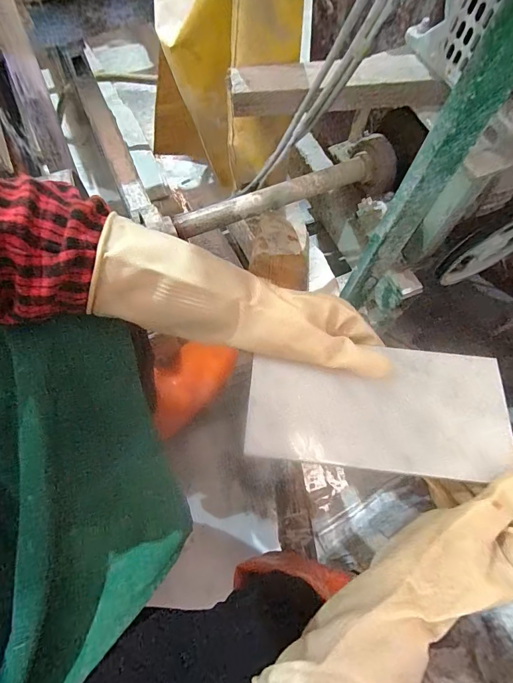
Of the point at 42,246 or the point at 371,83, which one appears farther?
the point at 371,83

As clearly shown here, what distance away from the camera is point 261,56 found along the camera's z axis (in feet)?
1.883

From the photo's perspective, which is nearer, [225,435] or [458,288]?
[225,435]

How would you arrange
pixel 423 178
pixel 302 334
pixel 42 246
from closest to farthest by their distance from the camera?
pixel 42 246, pixel 302 334, pixel 423 178

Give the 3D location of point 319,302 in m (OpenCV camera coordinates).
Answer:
(0.048, -0.032, 0.300)

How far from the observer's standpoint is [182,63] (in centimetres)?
69.4

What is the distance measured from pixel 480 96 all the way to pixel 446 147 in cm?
4.8

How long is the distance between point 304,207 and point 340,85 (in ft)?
1.665

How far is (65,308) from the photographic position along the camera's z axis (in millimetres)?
268

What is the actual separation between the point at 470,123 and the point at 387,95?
0.321m

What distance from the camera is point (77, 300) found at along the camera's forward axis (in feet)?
0.853

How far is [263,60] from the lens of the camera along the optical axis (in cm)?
57.7

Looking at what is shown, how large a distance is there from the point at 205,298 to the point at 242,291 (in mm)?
29

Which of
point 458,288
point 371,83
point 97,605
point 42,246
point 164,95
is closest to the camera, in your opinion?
point 42,246

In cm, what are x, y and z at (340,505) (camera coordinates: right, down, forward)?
(22.2, 43.9, 104.8)

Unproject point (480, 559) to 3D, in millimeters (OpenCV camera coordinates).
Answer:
(143, 139, 255)

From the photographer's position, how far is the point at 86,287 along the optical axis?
9.98 inches

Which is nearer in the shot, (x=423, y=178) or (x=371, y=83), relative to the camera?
(x=423, y=178)

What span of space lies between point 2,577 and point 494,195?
82.9cm

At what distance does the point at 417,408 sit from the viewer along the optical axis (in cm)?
30.0

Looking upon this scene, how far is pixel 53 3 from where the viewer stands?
0.748 m

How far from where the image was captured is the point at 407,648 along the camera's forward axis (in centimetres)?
24.5

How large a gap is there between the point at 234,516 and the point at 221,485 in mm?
88
